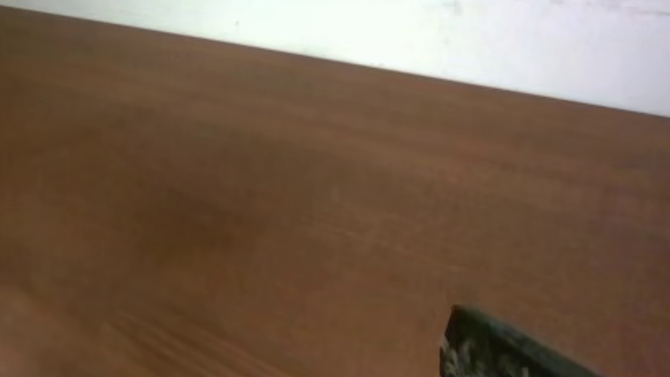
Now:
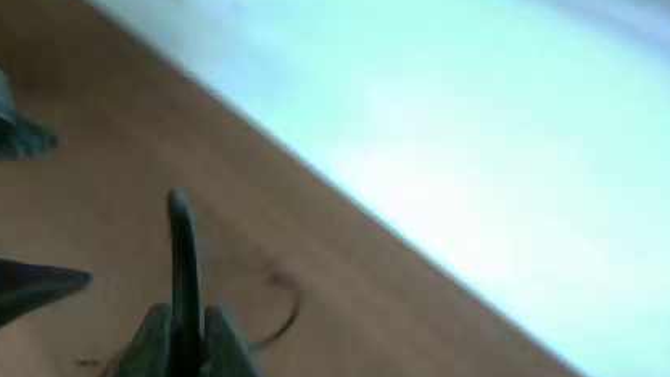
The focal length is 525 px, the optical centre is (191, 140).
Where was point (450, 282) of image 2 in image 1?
[393, 73]
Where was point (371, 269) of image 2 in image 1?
[313, 94]
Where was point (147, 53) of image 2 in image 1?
[50, 20]
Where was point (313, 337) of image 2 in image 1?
[274, 168]
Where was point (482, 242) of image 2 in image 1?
[395, 10]
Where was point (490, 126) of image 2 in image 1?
out of view
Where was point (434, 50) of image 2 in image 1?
out of view
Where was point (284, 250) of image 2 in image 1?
[224, 112]
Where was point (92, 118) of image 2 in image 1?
[12, 86]
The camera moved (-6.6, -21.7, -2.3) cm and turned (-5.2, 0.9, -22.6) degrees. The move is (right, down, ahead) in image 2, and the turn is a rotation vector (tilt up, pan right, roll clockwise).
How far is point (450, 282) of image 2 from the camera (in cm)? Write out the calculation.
In image 1: (393, 73)
Lens distortion: small
Corrected for the turn = (393, 73) rotated by (5.2, -0.9, 22.6) degrees = (405, 108)
Shift in y = 108 − 282 = -174 px
Pixels from centre = 108 − 140 = -32 px
Depth = (focal length × move down − pixels from centre × move ahead) ÷ shift = (525 × (-21.7) − (-32) × (-2.3)) ÷ (-174) = (-11392.5 − 73.6) ÷ (-174) = -11466.1 ÷ (-174) = 65.9 cm
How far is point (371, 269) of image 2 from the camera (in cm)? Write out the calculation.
In image 1: (313, 94)
Lens distortion: small
Corrected for the turn = (313, 94) rotated by (5.2, -0.9, 22.6) degrees = (323, 96)
Shift in y = 96 − 269 = -173 px
Pixels from centre = 96 − 140 = -44 px
Depth = (focal length × move down − pixels from centre × move ahead) ÷ shift = (525 × (-21.7) − (-44) × (-2.3)) ÷ (-173) = (-11392.5 − 101.2) ÷ (-173) = -11493.7 ÷ (-173) = 66.4 cm
